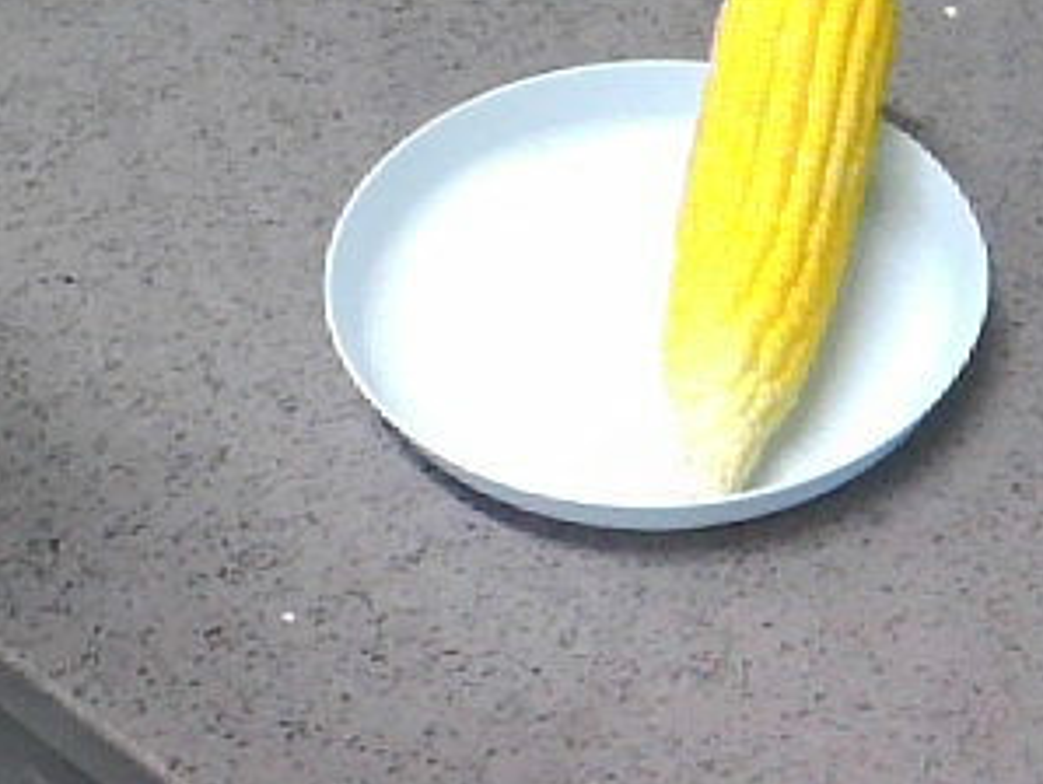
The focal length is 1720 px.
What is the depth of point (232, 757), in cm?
40.6
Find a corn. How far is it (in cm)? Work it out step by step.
Location: (803, 33)
Edge pixels: (687, 192), (855, 225)
Size in pixels = sqrt((855 - 687)^2 + (225 - 192)^2) = 171 px
Actual size: about 4.6 cm
Depth = focal length * actual size / size in pixels = 1720 * 4.6 / 171 = 46.3 cm
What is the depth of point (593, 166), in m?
0.531
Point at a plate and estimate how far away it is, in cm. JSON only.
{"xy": [498, 257], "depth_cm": 50.5}
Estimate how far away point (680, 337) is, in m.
0.446
